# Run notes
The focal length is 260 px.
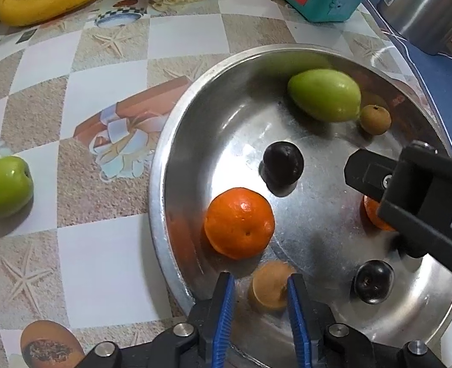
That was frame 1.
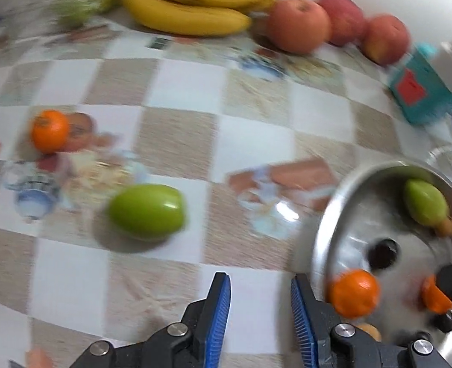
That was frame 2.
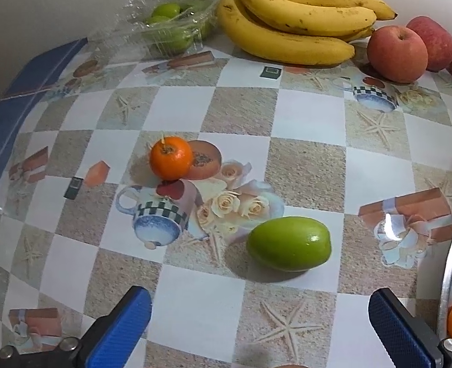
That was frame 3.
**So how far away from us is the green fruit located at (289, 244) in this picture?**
15.7 cm

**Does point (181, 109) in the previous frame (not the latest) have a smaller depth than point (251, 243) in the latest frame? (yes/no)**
no

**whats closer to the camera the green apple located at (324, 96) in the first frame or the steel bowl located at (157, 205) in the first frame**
the steel bowl

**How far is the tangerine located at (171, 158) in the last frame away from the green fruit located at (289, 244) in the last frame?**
11.3 cm

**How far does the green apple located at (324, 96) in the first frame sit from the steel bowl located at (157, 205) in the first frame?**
13.3 cm

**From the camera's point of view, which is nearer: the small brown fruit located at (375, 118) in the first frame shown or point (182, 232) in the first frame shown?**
point (182, 232) in the first frame shown

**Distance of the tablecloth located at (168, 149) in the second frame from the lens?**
20.7 cm

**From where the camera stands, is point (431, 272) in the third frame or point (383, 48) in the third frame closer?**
point (431, 272) in the third frame

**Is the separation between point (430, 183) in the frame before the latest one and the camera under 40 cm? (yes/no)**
yes

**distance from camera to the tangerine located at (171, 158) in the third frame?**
20.7 cm

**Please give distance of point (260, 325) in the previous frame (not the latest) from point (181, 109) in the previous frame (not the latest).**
18.5 cm

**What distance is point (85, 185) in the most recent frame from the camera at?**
24.6 cm

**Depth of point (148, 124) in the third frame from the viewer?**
26.6 cm

